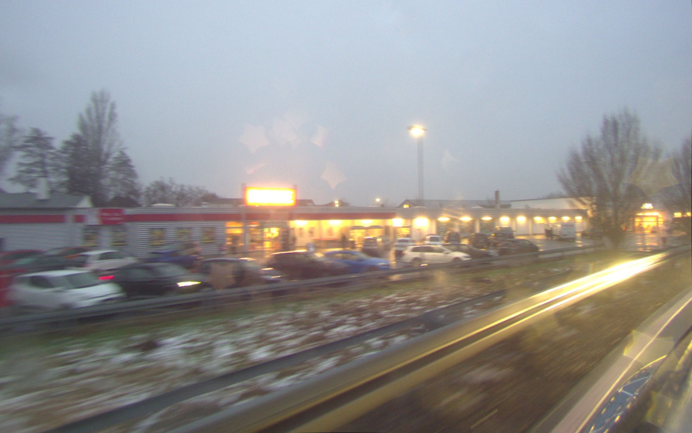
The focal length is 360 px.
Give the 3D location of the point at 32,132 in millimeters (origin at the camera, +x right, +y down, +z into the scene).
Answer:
(-54423, -13513, 62989)

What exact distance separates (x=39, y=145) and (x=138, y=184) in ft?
59.2

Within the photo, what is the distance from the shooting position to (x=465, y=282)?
18.4 meters

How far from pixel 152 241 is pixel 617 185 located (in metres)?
35.5

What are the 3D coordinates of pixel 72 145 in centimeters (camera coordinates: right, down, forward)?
(-4885, -1162, 6499)

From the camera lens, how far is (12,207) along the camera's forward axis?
30.3 m

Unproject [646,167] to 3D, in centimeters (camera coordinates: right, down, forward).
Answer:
(1386, -194, 1627)

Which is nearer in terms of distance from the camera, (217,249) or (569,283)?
(569,283)

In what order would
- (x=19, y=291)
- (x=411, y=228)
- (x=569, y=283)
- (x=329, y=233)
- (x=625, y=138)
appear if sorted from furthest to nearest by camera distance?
(x=411, y=228)
(x=329, y=233)
(x=569, y=283)
(x=625, y=138)
(x=19, y=291)

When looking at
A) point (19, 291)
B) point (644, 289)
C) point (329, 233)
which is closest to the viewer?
point (644, 289)

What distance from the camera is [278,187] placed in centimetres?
3893

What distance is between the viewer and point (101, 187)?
229 ft

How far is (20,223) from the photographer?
3063 cm

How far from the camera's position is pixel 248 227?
38467 mm

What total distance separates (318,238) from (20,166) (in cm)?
5555

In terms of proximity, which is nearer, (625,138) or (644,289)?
(644,289)

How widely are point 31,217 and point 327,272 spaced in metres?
29.5

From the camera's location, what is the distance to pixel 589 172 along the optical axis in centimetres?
1724

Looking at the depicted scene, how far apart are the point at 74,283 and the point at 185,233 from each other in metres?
23.9

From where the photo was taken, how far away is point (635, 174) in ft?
51.8

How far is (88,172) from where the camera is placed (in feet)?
227

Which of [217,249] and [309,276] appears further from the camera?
[217,249]

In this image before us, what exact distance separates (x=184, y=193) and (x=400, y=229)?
4397 centimetres
